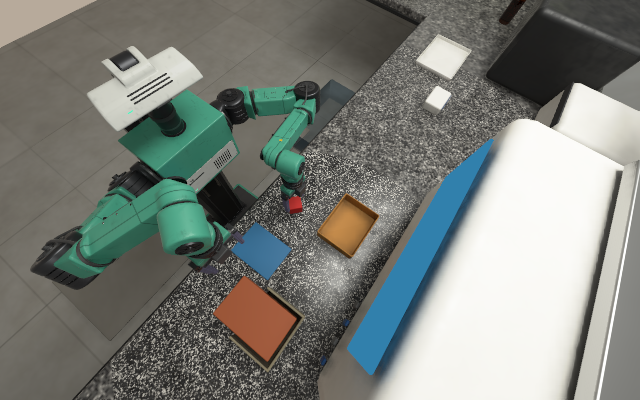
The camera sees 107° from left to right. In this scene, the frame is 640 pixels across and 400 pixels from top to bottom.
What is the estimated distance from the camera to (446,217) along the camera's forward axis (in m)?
0.50

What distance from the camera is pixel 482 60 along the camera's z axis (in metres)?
1.41

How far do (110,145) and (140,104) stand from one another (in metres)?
2.10

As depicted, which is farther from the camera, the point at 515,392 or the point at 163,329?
the point at 163,329

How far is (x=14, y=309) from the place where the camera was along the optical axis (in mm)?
1543

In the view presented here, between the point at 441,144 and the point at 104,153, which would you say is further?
the point at 104,153

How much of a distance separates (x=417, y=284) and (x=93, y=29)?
153.19 inches

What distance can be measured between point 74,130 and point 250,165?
1564 mm

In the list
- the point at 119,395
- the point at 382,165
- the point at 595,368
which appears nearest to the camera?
the point at 595,368

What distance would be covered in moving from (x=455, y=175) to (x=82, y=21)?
13.079 feet

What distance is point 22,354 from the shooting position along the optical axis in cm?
145.8

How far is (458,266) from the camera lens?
43.1 centimetres

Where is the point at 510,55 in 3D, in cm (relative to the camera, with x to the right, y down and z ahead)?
(94.8, -71.9, 119.2)

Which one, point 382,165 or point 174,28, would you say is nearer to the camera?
point 382,165

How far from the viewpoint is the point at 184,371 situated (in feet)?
2.45

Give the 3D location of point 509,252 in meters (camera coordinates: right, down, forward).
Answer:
(0.349, 0.097, 0.441)

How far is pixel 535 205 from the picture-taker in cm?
48.2

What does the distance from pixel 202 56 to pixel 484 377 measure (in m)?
3.15

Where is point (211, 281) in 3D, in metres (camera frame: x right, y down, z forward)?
(-0.386, 0.290, 0.851)

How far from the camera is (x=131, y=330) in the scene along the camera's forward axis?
60.68 inches

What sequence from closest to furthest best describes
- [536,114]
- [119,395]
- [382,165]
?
[119,395]
[382,165]
[536,114]

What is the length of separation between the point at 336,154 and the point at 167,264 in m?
1.46

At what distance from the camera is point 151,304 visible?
1.60 meters
